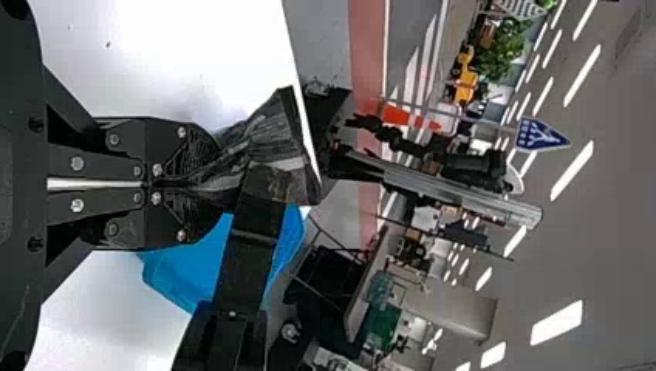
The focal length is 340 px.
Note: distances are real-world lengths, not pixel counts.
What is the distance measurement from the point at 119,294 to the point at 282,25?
444 millimetres

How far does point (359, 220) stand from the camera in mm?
4892

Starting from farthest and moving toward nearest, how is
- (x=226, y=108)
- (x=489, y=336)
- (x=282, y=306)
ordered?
(x=489, y=336), (x=282, y=306), (x=226, y=108)

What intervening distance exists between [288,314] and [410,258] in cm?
617.0

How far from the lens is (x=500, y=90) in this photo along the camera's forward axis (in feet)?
36.68

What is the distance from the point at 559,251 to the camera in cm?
460.2

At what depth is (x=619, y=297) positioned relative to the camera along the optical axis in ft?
10.03

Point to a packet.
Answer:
(273, 139)

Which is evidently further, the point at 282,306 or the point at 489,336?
the point at 489,336

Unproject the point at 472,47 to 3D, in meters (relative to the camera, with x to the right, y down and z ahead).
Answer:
(4.327, -4.126, 9.983)

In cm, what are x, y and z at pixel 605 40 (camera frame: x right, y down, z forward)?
(466.4, -241.8, 558.2)

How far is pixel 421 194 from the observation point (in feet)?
7.28

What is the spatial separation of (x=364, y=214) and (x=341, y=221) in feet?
3.69

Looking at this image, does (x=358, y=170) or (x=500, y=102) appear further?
(x=500, y=102)

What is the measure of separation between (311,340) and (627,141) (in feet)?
13.70

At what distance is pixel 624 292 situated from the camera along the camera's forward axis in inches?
118.69

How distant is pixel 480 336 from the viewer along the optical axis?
21.310 feet

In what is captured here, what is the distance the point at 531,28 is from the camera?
1035.8cm
